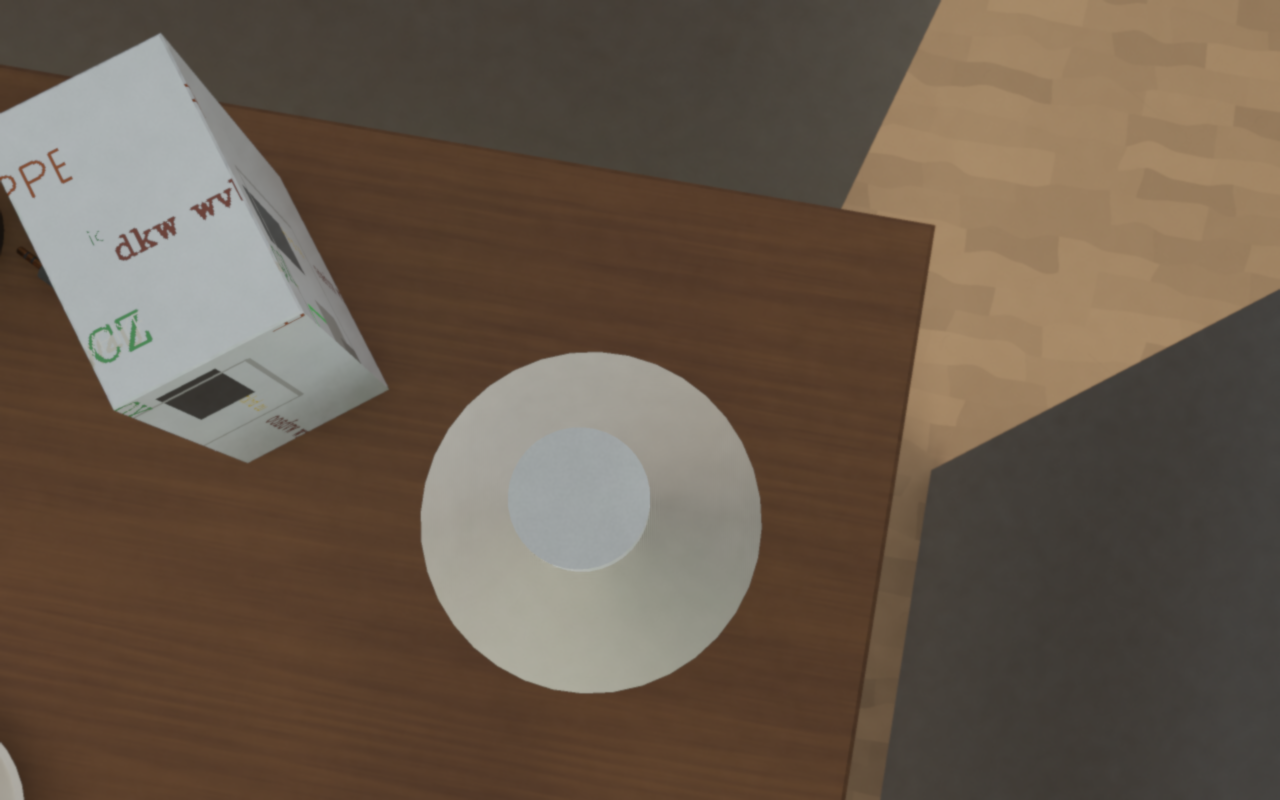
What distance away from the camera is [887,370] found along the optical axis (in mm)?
661

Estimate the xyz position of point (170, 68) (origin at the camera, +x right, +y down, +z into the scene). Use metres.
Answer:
(-0.145, -0.102, 0.504)

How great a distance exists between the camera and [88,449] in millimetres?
658

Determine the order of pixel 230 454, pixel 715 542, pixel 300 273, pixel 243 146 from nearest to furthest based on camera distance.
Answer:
pixel 715 542 < pixel 300 273 < pixel 243 146 < pixel 230 454

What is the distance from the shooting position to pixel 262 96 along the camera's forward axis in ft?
4.27

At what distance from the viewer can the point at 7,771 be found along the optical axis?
0.62 m

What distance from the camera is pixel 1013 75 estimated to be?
163.2 cm

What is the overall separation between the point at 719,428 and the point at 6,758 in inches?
14.03

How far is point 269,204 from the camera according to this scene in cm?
56.6

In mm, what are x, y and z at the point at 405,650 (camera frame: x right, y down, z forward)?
(-93, 99, 647)

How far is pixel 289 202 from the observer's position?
25.74 inches

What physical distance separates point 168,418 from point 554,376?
0.584ft

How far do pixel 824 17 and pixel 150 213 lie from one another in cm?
52.9

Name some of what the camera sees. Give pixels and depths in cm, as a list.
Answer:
- bottle (591,522): 34.3 cm

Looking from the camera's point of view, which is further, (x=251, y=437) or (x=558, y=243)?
(x=558, y=243)

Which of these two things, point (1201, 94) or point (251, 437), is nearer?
point (251, 437)

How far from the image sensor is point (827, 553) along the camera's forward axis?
651 mm

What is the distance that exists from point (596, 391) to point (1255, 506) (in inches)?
15.97
